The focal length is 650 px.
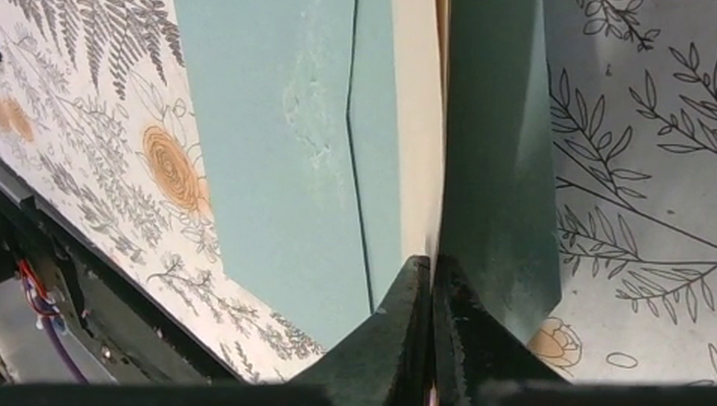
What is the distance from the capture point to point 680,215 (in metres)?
0.126

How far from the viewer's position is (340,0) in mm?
168

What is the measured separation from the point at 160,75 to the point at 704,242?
0.206 m

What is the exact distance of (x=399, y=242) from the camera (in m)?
0.196

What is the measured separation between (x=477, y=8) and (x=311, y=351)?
0.588 feet

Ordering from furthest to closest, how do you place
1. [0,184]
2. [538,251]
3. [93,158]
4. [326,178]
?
[0,184]
[93,158]
[326,178]
[538,251]

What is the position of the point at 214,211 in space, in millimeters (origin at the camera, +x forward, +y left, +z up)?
(278, 59, -3)

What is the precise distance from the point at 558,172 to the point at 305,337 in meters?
0.157

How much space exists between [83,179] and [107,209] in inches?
0.89

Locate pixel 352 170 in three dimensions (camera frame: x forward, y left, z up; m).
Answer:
(0.197, 0.001, 0.010)

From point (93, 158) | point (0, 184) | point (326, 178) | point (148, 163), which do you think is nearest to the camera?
point (326, 178)

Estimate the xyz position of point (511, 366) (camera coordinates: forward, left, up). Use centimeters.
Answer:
(8.2, -2.0, -2.1)

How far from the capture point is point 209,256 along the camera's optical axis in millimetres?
303

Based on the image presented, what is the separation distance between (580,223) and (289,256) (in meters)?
0.130

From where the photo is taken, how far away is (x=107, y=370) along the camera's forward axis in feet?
1.741

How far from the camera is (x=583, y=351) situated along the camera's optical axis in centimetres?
16.2

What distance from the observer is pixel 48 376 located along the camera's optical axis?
77.3 centimetres

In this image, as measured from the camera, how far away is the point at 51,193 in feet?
1.425

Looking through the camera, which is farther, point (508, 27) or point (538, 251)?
point (538, 251)

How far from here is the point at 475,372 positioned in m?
0.081

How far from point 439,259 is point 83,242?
38.1cm

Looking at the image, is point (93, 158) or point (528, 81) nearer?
point (528, 81)

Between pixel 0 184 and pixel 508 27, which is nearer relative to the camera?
pixel 508 27
